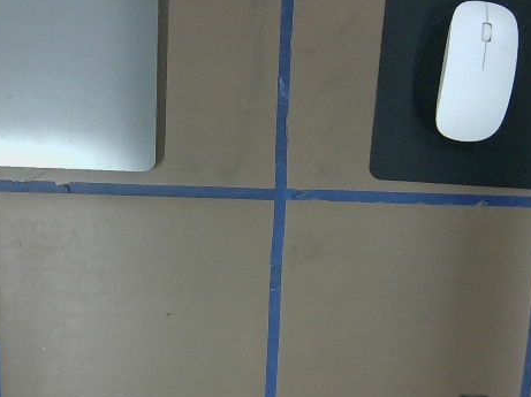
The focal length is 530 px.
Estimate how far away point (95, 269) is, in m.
0.46
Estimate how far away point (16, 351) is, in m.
0.47
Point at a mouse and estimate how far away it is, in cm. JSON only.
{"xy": [478, 63], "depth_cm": 42.6}
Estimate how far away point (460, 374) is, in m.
0.49
